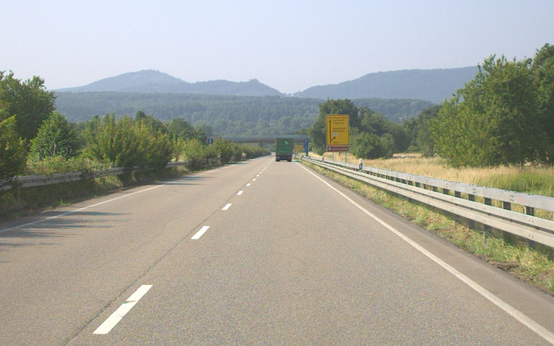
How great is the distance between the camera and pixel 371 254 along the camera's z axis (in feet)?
65.0

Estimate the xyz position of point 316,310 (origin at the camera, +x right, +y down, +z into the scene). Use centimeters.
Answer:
(37, 130, 1281)

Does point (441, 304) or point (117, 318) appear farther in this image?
point (441, 304)

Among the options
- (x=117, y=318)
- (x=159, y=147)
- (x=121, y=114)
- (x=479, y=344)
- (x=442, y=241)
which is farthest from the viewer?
(x=159, y=147)

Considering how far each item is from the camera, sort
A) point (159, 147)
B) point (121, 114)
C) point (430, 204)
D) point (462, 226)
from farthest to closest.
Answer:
point (159, 147) > point (121, 114) > point (430, 204) > point (462, 226)

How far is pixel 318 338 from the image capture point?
11.0 metres

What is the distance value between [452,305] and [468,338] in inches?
94.6

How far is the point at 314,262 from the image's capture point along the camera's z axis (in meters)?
18.4

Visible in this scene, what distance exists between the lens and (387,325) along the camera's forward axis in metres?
11.9

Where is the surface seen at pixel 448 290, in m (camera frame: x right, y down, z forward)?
(1.90, 1.28, 14.87)

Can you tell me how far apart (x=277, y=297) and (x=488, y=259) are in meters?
5.83

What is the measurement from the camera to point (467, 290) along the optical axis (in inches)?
589

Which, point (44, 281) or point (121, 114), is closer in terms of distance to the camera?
point (44, 281)

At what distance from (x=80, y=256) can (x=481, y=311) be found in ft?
24.6

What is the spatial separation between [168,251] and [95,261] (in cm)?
200

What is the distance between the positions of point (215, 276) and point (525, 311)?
176 inches

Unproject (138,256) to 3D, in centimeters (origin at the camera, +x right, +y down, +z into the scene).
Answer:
(-195, 116, 1899)

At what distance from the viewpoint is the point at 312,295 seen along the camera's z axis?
14.3m

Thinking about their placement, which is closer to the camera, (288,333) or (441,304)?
(288,333)

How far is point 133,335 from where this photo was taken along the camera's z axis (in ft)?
36.1

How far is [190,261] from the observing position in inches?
716

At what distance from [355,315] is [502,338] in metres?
1.85

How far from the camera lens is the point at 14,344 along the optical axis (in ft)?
34.3
